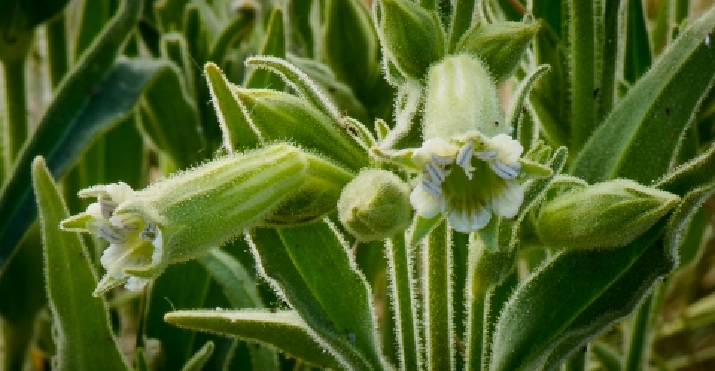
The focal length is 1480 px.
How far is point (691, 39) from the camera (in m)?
0.180
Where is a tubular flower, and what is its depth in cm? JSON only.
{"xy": [468, 181], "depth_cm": 15.1}
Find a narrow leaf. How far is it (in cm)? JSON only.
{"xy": [230, 112], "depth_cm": 15.9}
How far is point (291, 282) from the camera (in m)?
0.162
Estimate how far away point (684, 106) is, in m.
0.179
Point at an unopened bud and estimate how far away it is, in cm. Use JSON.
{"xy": [602, 215], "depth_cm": 15.9}
